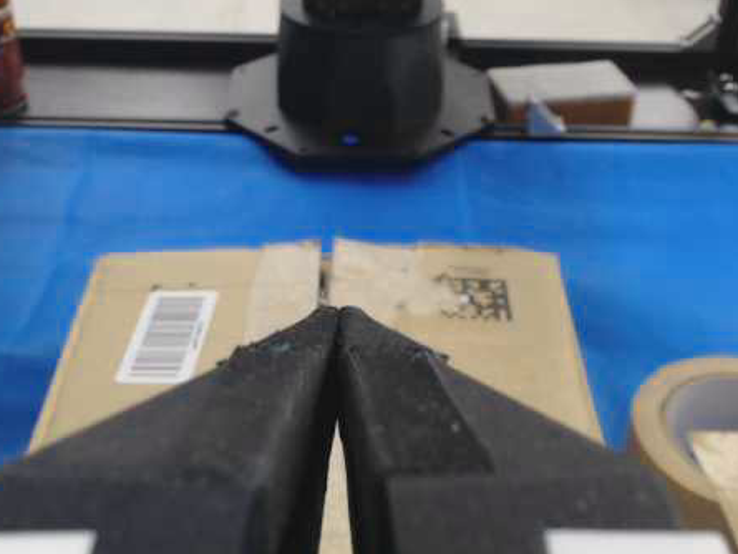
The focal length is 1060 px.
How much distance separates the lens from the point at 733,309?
24.81 inches

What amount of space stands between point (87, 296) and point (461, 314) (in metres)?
0.156

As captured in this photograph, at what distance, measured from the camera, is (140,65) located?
0.890 meters

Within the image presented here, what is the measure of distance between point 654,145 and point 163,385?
53.7 cm

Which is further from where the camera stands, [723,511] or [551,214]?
[551,214]

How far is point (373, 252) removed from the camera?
47.3cm

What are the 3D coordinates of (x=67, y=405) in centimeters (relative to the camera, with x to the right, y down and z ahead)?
(-10.8, 4.6, 37.5)

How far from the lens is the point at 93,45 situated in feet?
2.898

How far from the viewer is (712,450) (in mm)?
454

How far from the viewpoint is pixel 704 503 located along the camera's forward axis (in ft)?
1.409

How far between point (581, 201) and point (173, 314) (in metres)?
0.395

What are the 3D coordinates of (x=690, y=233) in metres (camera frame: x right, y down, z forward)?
(0.213, -0.029, 0.709)

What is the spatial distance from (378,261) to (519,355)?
87 mm

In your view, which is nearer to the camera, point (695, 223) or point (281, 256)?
point (281, 256)

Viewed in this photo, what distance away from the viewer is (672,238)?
0.704 m

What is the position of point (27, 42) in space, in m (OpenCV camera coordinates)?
(-0.286, -0.197, 0.879)

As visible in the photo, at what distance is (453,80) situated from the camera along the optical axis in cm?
85.4

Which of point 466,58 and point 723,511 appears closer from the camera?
point 723,511

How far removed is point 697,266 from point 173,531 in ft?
2.119

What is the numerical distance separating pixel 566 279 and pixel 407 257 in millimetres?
210

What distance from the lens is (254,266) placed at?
45.6 cm
